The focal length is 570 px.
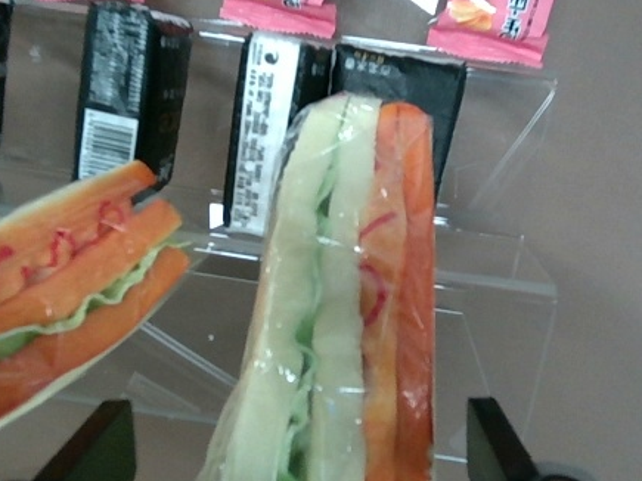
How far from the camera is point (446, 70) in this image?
0.716 feet

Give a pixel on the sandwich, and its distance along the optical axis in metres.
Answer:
[335, 341], 0.146 metres

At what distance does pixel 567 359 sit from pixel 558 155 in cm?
13.6

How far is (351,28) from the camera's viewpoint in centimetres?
32.6

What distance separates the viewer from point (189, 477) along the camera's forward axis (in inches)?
16.67

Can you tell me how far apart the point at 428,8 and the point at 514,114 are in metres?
0.08

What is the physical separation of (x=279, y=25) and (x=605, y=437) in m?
0.34

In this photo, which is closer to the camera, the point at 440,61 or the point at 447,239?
the point at 440,61

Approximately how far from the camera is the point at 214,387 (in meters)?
0.40

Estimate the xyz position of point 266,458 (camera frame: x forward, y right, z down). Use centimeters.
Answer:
(13.0, -1.2, 4.8)

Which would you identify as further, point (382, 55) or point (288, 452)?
point (382, 55)

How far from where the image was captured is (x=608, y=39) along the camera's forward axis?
31.7 cm

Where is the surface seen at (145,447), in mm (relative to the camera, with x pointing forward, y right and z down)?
(421, -126, 149)

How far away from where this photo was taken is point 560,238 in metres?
0.35

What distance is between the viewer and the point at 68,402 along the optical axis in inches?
16.33

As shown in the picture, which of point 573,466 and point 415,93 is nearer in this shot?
point 415,93

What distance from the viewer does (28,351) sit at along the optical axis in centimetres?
15.5

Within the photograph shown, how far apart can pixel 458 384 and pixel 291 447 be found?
0.27m
